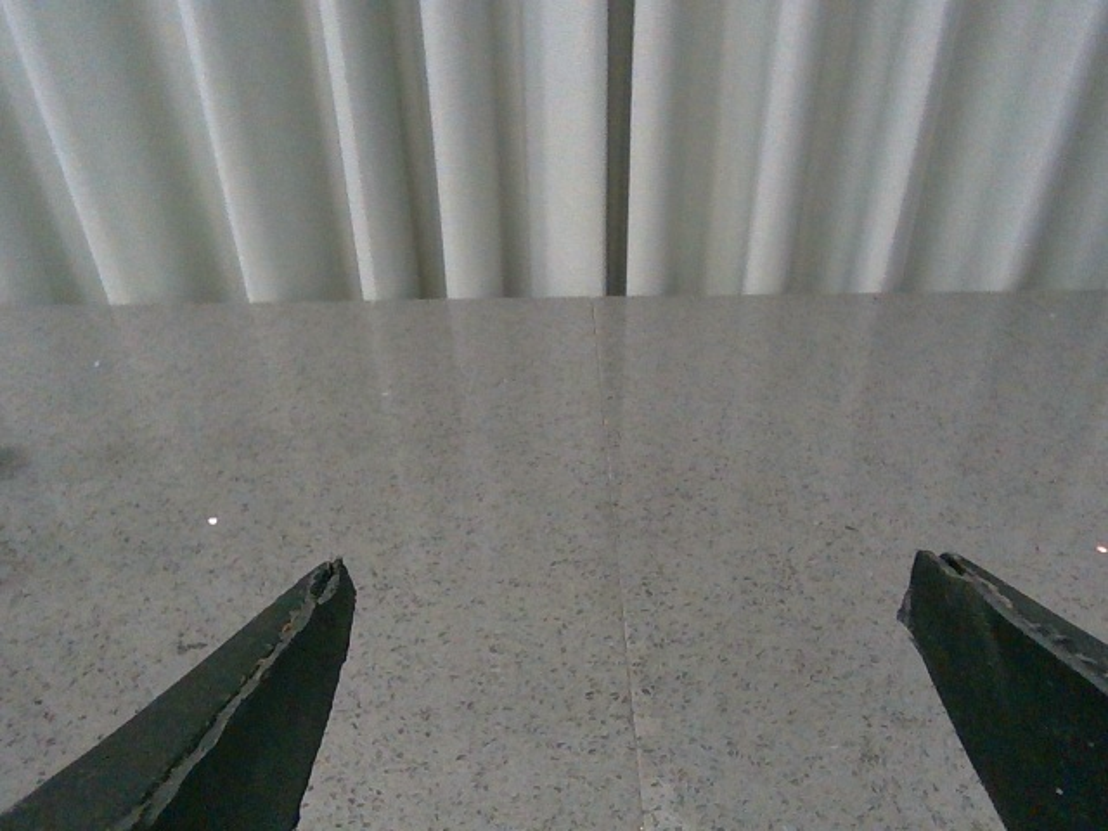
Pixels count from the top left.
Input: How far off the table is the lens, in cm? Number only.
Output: 22.8
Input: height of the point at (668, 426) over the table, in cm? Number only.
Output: 0.0
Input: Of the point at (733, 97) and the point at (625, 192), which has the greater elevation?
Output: point at (733, 97)
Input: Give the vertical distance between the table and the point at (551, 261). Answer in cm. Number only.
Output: 2.8
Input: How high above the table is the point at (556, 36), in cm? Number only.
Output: 22.3
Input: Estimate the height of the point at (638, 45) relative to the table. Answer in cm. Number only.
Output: 21.7
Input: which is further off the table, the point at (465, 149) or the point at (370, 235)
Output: point at (465, 149)
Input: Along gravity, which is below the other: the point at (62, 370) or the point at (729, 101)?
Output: point at (62, 370)
